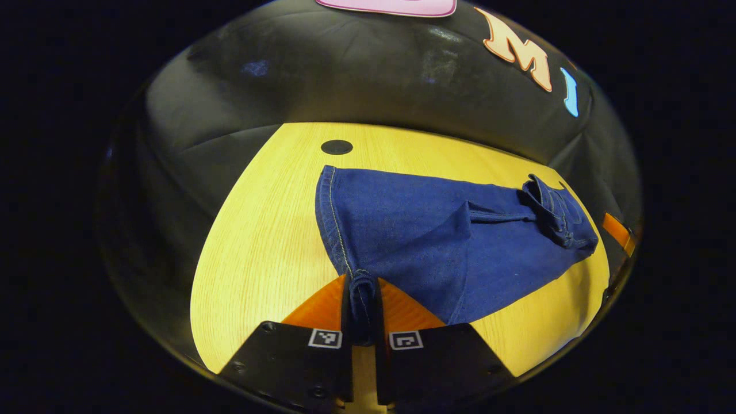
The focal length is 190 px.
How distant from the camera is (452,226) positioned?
0.198m

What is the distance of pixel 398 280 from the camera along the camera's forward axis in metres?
0.146

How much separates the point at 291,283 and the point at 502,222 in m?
0.274

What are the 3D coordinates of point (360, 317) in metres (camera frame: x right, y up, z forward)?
(-0.008, -0.078, 0.106)

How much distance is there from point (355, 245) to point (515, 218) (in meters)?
0.242

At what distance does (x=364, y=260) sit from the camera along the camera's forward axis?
0.525ft

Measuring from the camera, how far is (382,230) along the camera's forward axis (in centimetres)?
18.6

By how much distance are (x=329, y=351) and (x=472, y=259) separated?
6.80 inches

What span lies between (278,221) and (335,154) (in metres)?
0.171

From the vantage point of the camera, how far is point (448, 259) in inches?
6.45

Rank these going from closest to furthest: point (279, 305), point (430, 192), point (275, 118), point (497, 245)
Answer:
1. point (279, 305)
2. point (497, 245)
3. point (430, 192)
4. point (275, 118)

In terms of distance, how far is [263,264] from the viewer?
15.4 cm

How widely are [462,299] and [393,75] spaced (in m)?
0.443

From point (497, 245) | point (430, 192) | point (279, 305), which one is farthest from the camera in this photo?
point (430, 192)

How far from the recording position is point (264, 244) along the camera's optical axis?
0.171 meters

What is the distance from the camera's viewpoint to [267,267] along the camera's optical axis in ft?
0.505

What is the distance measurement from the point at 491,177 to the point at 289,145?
41.7cm

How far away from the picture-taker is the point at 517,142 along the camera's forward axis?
1.469 feet

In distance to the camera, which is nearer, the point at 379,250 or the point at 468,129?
the point at 379,250

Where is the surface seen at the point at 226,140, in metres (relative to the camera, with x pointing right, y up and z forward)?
(-0.387, 0.218, 0.351)

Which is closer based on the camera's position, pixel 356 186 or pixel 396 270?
pixel 396 270

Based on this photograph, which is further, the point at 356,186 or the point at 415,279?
the point at 356,186

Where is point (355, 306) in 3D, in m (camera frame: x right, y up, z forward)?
(-0.011, -0.071, 0.110)
